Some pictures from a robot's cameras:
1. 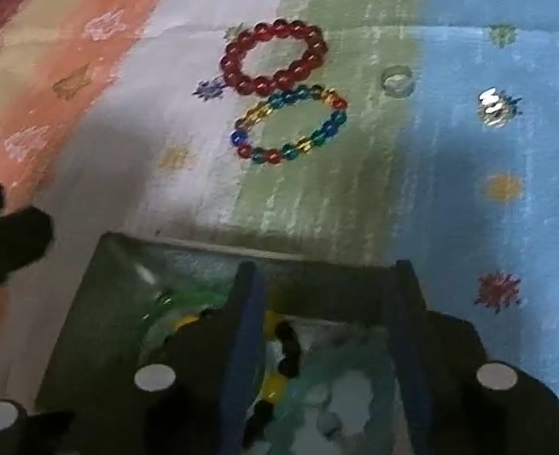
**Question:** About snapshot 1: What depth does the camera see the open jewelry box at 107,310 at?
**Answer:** Estimated at 23.5 centimeters.

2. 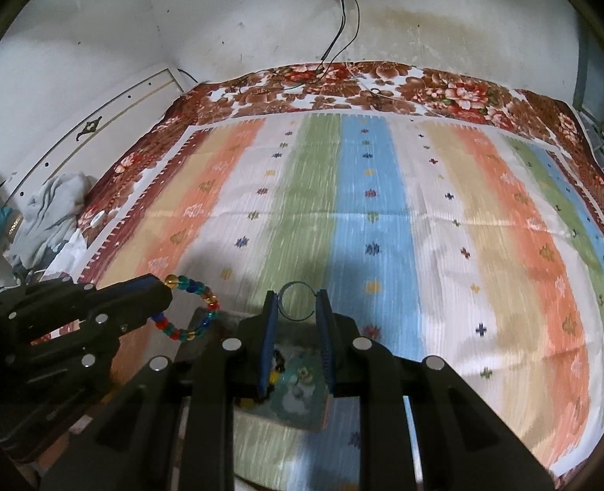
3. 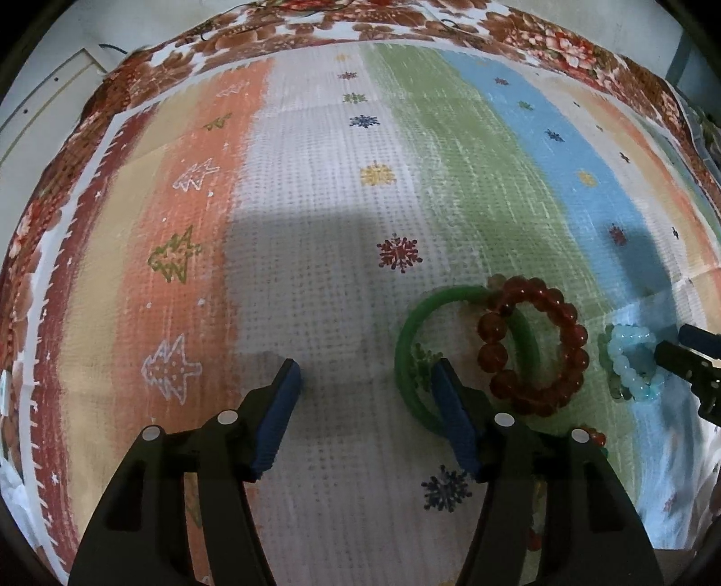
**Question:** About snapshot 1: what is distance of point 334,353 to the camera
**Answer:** The depth is 24.7 centimeters.

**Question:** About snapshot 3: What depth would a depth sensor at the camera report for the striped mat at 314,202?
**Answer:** Around 15.4 centimeters.

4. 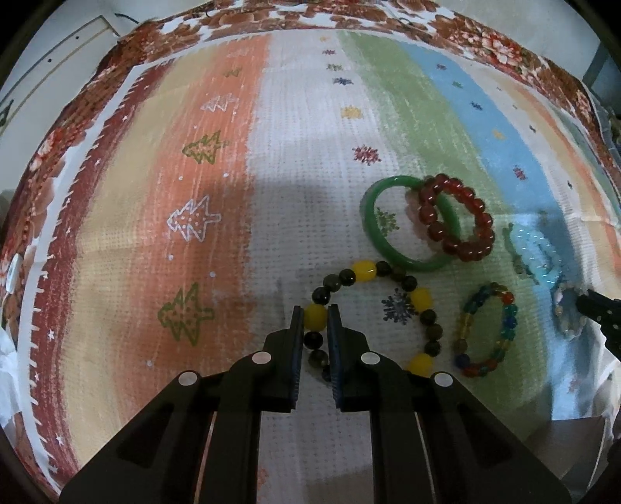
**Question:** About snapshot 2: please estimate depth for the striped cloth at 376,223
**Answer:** Its depth is about 34.6 centimeters.

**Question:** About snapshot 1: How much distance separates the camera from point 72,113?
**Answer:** 37.0 centimeters, roughly.

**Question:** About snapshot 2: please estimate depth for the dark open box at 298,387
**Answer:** It's 21.8 centimeters away.

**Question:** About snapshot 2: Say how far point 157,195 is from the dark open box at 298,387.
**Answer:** The distance is about 51.6 centimeters.

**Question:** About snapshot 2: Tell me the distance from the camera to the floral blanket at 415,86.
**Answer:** 66.4 centimeters.

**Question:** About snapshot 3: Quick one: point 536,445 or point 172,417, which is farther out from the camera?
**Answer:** It would be point 172,417.

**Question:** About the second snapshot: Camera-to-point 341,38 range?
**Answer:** It's 71.7 centimeters away.

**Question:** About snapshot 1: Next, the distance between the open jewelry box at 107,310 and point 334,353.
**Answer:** Around 10.8 centimeters.

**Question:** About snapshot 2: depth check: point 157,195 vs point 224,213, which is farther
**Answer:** The farther one is point 157,195.

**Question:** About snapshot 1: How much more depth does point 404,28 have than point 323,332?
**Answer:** 8.1 centimeters, approximately.

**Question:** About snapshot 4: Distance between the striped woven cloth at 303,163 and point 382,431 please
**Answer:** Best guess: 16.9 centimeters.

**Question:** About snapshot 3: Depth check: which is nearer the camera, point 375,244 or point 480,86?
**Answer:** Point 375,244 is nearer the lens.

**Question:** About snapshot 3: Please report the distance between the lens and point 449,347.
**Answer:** Maybe 12.3 centimeters.

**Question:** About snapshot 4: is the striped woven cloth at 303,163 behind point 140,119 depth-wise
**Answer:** No

